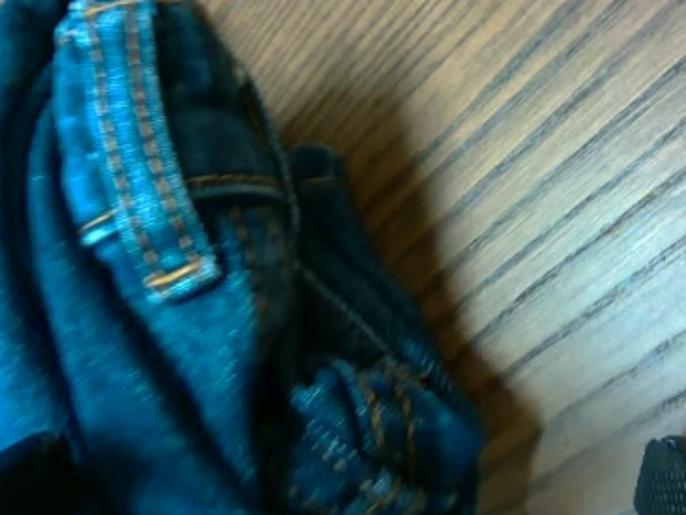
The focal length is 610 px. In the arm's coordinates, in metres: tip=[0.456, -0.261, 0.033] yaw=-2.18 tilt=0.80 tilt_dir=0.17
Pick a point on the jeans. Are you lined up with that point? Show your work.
Jeans: at (150, 306)
Going straight down, the gripper lands at: (355, 467)
Offset right in the picture ≈ -0.027 m
Offset up in the picture ≈ 0.024 m
Picture right, in the arm's axes = (cos(yaw), sin(yaw)) = (cos(-2.18), sin(-2.18)) = (-0.572, -0.820)
Picture up, in the arm's axes = (-sin(yaw), cos(yaw)) = (0.820, -0.572)
Move = offset right × picture right + offset up × picture up = -0.027 × (-0.572, -0.820) + 0.024 × (0.820, -0.572) = (0.035, 0.008) m
Goal = tip + move = (0.456, -0.261) + (0.035, 0.008) = (0.491, -0.253) m
Length of the move = √(0.035² + 0.008²) = 0.036 m
Lined up (within 0.02 m)? 0.036 ≥ 0.02, so no
